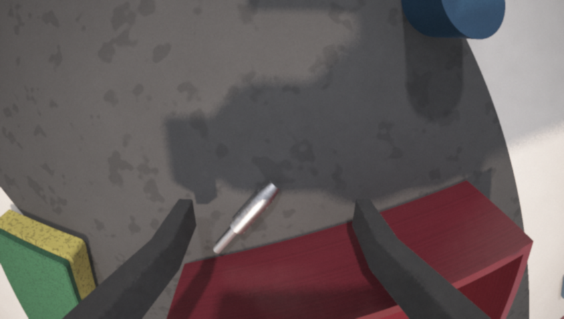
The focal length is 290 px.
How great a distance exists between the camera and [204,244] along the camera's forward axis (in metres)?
0.132

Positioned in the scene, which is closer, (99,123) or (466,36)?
(466,36)

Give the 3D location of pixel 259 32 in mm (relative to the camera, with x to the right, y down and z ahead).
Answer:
(-8, -46, 96)

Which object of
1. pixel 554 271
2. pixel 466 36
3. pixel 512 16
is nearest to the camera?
pixel 466 36

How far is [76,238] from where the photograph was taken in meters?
0.127

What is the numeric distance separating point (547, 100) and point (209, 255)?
20.1 centimetres

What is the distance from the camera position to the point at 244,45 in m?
0.098

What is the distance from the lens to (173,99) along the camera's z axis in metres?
0.104

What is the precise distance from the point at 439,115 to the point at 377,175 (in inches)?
1.52

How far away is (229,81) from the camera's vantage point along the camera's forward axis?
0.103 metres

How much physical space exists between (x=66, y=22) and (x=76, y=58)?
0.056 feet

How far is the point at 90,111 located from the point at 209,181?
62mm

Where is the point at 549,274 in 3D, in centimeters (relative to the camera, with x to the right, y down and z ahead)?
(25.2, 10.8, 17.1)

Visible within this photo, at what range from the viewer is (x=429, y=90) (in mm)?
106

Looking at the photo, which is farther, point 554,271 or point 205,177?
point 554,271

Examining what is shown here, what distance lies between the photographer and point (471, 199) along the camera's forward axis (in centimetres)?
11.1

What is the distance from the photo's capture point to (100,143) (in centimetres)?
11.0
